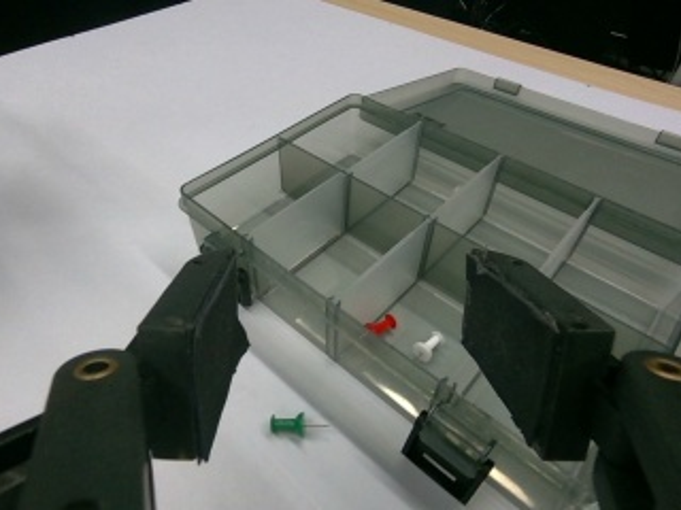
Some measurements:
Which sits in front relative to the camera, the spot at (79, 132) or the spot at (386, 445)?
spot at (386, 445)
Figure out the depth difference between the spot at (362, 113) and the closer spot at (641, 226)
Measure in millimeters. Digits only.
72
Relative to the camera, is the spot at (533, 37) nearer than the spot at (607, 336)?
no
